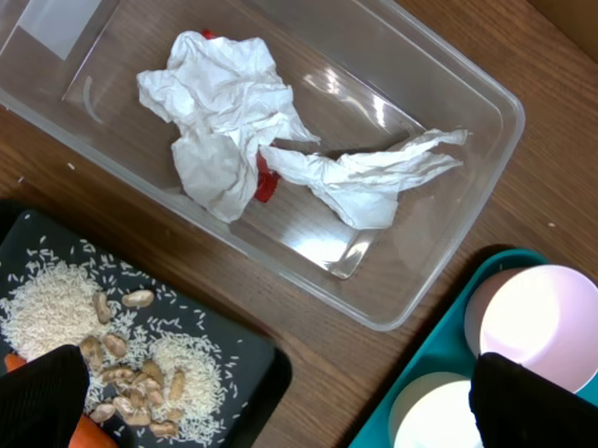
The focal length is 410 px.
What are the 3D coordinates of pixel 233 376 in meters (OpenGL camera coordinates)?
(-0.058, -0.135, -0.354)

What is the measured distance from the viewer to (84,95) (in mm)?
324

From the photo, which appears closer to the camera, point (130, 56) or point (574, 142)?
point (130, 56)

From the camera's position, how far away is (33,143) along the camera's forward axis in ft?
1.051

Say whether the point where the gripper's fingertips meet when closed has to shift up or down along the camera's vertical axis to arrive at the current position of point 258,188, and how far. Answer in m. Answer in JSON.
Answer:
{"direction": "up", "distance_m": 0.062}

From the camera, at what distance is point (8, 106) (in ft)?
0.770

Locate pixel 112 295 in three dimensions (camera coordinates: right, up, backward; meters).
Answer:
(-0.157, -0.060, -0.332)

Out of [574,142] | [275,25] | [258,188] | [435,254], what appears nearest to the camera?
[435,254]

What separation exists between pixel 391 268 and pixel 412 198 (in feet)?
0.219

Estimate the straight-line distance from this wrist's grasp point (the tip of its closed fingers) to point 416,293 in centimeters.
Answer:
20.1

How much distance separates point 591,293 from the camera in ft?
1.161

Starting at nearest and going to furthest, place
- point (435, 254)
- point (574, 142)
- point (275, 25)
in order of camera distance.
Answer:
point (435, 254) → point (275, 25) → point (574, 142)

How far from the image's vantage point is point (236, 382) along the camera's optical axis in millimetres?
355

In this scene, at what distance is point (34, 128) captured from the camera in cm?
32.0

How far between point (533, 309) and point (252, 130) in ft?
1.017

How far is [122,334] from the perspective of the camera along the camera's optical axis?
1.100ft

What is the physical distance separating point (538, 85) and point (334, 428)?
1.233ft

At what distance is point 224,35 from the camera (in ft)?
1.120

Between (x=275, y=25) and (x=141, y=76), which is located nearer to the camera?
(x=141, y=76)

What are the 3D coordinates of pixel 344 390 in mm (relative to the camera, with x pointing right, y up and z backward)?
(42, -155, -377)

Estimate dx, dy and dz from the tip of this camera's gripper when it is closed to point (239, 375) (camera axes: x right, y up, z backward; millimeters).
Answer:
(-48, -100, -261)

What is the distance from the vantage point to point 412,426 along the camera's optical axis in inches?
14.99

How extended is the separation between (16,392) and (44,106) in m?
0.304

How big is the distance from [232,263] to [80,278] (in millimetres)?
126

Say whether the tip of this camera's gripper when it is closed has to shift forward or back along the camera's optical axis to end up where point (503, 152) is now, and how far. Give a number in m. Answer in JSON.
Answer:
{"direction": "forward", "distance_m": 0.182}

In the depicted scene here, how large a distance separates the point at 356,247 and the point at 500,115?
0.512 feet

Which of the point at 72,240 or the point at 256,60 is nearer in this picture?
the point at 256,60
